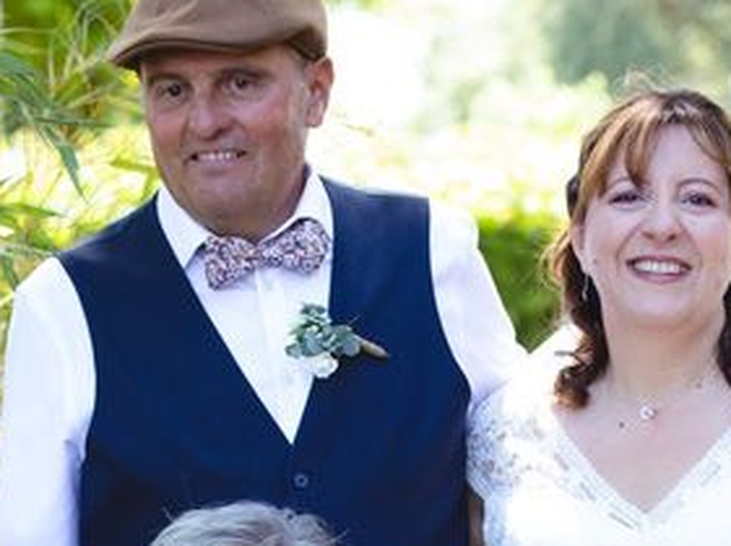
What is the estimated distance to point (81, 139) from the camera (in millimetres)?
4639

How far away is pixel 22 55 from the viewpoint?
166 inches

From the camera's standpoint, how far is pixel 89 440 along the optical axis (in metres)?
2.95

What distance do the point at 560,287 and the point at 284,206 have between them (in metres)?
0.47

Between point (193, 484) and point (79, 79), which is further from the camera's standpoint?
point (79, 79)

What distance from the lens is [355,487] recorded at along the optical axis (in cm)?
294

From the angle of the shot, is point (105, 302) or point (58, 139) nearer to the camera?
point (105, 302)

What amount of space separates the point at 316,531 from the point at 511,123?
1250cm

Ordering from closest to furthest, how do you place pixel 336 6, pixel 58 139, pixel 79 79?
pixel 58 139, pixel 79 79, pixel 336 6

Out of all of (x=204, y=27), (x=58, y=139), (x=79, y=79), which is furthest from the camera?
(x=79, y=79)

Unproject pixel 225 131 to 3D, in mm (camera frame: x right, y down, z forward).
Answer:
(-184, -186, 2968)

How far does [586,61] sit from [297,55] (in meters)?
31.1

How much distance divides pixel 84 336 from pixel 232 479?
0.28 meters

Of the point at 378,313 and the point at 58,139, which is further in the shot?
the point at 58,139

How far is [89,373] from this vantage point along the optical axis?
2.97 meters

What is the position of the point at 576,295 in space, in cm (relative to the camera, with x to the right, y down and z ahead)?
(31, 3, 325)

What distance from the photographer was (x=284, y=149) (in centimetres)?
300

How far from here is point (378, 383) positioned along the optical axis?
9.90ft

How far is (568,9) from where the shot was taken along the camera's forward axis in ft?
111

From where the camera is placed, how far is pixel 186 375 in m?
2.98

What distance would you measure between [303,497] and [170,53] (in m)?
0.61

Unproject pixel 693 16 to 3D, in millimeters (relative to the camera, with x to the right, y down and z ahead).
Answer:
(4971, -3892, 33894)

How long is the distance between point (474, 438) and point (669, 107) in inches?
21.5
